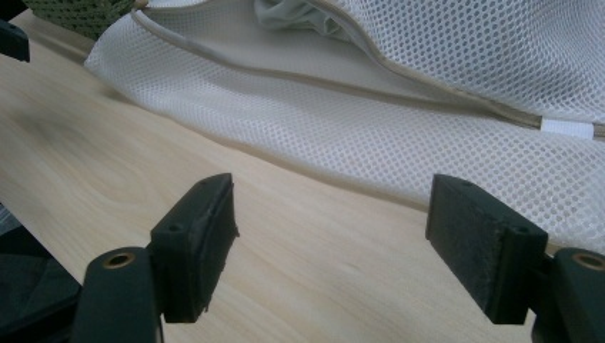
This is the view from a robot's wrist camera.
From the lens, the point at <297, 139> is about 21 cm away.
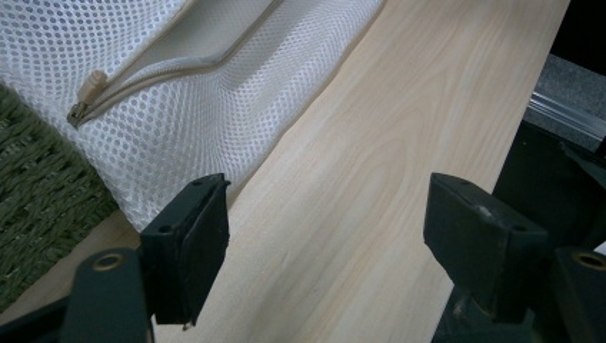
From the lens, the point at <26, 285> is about 15 cm away.
